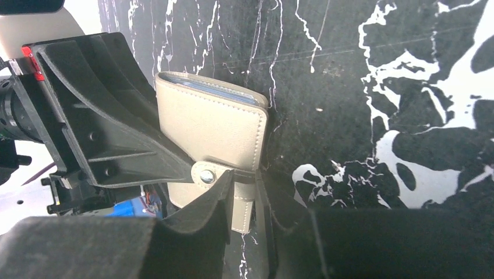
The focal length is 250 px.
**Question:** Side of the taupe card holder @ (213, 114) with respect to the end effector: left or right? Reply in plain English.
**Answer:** Left.

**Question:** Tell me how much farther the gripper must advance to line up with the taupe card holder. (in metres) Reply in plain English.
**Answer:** Still 0.024 m.

